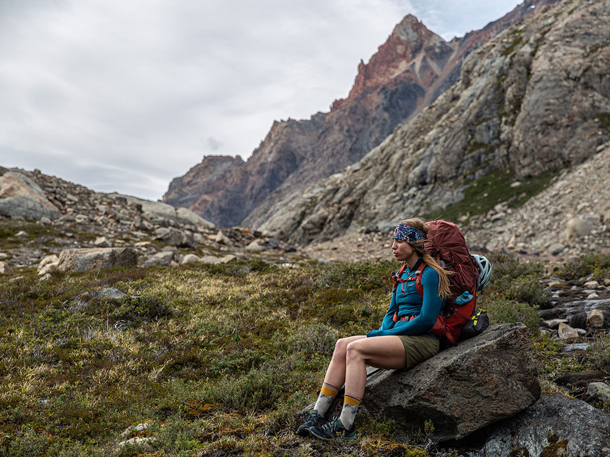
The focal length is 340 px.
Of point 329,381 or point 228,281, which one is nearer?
point 329,381

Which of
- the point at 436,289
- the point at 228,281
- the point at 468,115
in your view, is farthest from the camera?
the point at 468,115

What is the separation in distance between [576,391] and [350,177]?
5729 cm

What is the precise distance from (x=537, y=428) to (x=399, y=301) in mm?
2101

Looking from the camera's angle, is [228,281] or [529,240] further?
[529,240]

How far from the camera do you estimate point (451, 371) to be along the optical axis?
13.4 feet

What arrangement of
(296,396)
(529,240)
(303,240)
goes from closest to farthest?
1. (296,396)
2. (529,240)
3. (303,240)

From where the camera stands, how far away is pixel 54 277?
12.7 meters

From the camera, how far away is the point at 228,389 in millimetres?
5704

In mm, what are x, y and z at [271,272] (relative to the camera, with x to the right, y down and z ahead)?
(-1455, 1951, 15164)

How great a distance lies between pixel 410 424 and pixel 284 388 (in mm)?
2311

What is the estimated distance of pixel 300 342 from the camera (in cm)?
769

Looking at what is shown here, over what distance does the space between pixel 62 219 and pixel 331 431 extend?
29100 millimetres

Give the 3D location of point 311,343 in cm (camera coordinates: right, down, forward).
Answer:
(17, 258, 764)

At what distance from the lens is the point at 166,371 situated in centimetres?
686

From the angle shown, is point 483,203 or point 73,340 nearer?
point 73,340

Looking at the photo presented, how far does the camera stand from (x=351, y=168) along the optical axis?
6848 cm

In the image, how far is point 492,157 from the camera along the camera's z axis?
3552 centimetres

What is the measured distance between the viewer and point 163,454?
404 cm

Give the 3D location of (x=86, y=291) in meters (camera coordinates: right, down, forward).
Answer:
(-6.79, 1.97, 10.80)

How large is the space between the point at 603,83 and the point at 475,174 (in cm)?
1254

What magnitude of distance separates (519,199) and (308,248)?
21.7 metres

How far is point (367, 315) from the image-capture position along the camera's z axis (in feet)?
30.3
